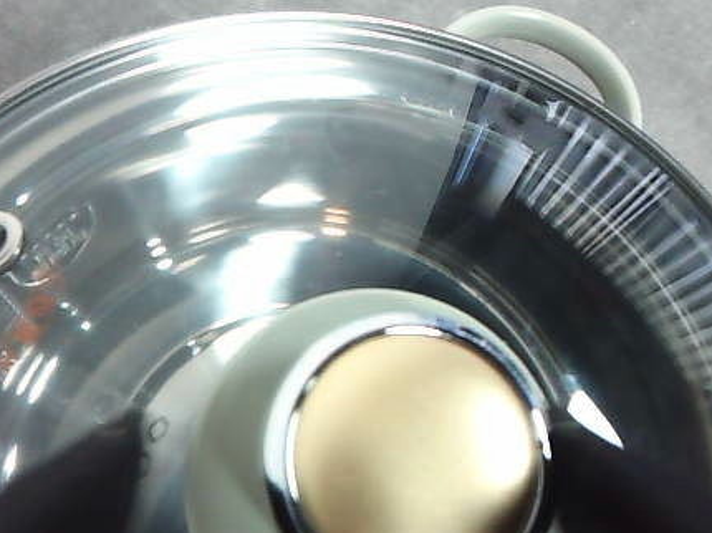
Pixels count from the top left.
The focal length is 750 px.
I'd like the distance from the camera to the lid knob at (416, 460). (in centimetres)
11.4 centimetres.
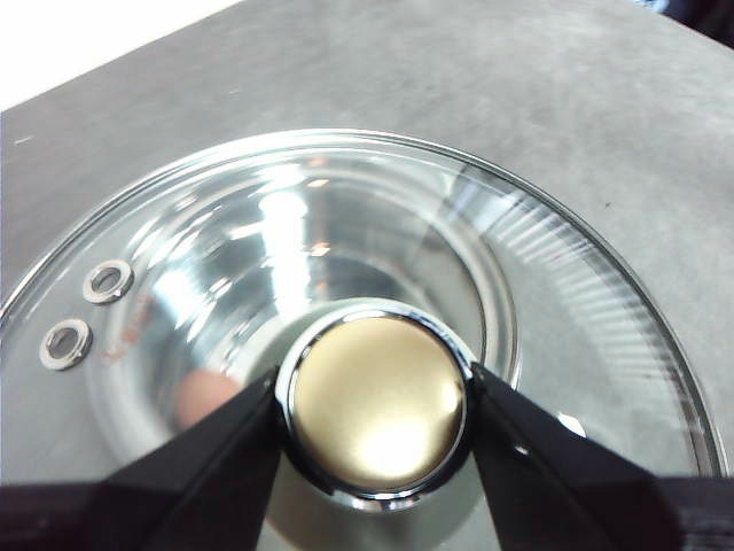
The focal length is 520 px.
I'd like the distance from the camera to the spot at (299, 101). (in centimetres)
59.7 centimetres.
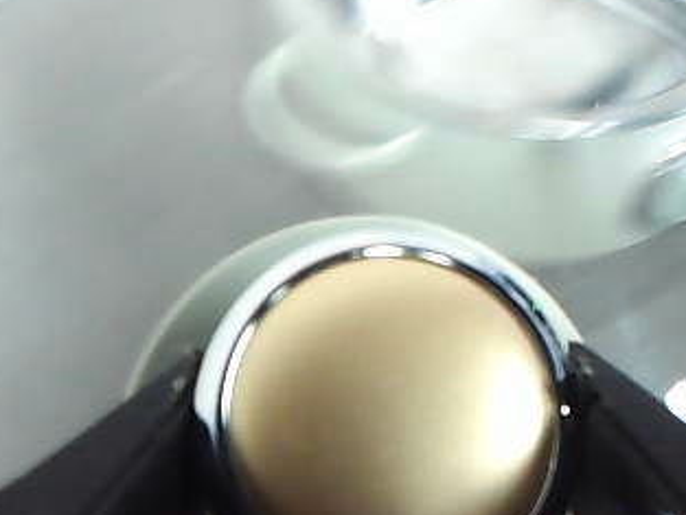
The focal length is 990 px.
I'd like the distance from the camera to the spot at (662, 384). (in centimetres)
45.1 centimetres.
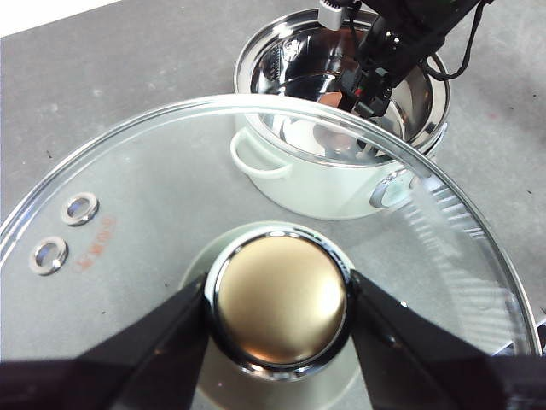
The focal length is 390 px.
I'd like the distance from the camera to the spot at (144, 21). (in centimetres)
68.7 centimetres.
